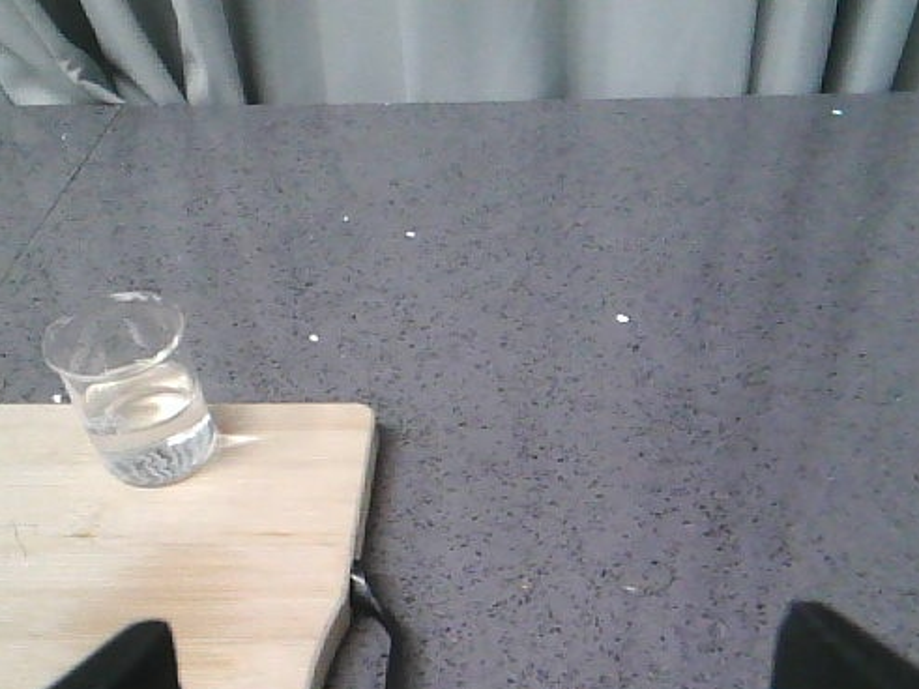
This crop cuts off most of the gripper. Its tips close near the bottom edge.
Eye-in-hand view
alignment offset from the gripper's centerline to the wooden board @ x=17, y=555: Left by 0.17 metres, down by 0.09 metres
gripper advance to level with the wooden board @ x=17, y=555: 0.21 metres
